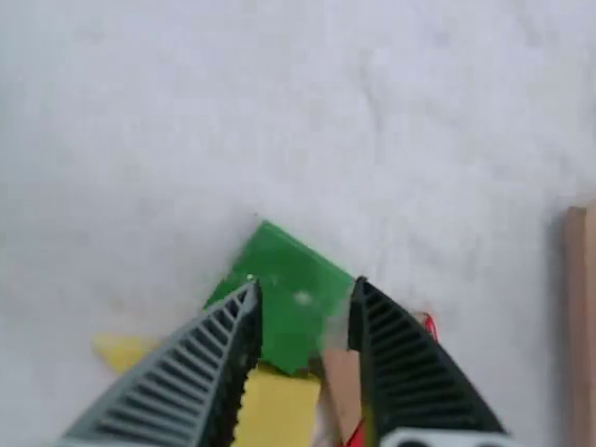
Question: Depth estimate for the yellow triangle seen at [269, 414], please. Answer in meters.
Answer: Its depth is about 0.149 m.

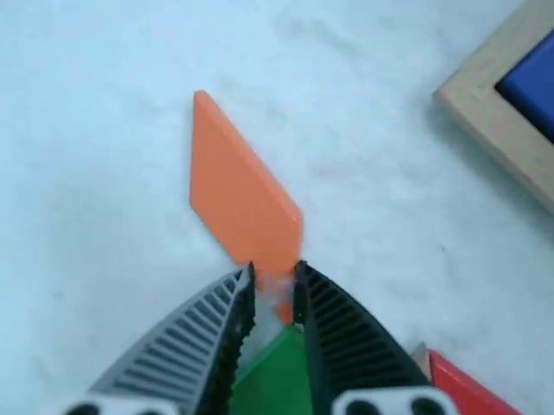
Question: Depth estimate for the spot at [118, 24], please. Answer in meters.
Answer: Its depth is about 0.125 m.

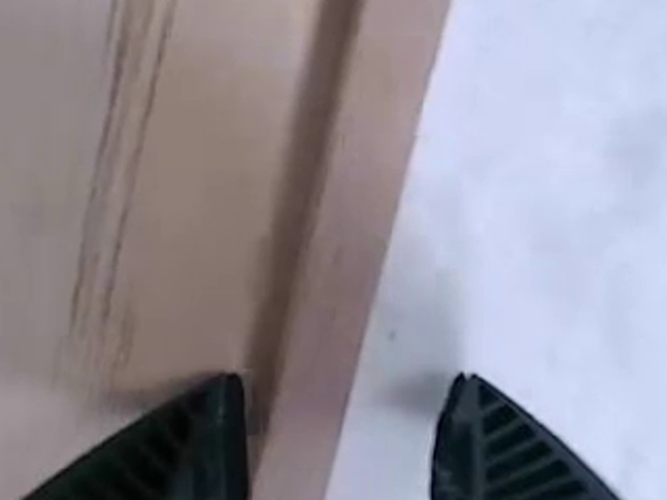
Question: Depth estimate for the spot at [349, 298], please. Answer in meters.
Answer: Its depth is about 0.118 m.

